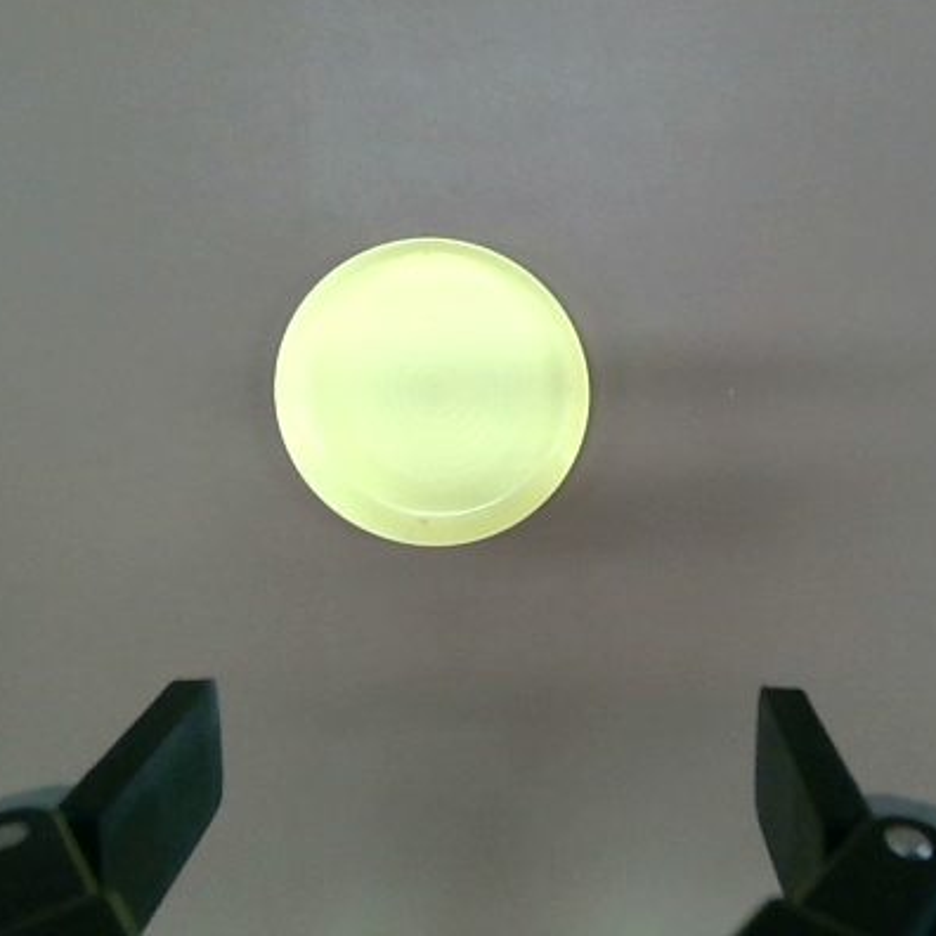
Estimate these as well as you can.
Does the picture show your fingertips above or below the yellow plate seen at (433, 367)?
below
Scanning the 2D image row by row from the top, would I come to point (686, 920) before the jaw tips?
nope
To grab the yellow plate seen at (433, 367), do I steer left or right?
left
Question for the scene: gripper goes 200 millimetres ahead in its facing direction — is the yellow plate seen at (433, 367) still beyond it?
yep
